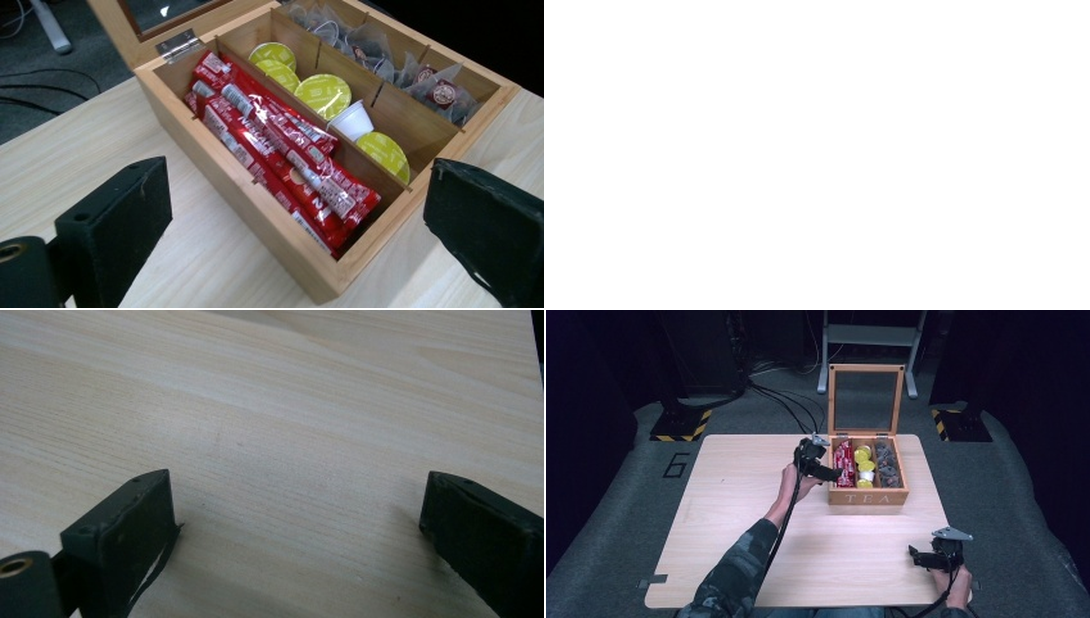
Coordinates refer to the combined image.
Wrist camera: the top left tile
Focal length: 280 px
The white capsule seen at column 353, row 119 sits 0.24 m from the camera.
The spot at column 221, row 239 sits 0.23 m from the camera.
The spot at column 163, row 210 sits 0.09 m from the camera.
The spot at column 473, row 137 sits 0.20 m from the camera.
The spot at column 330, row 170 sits 0.18 m from the camera.
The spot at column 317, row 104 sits 0.26 m from the camera.
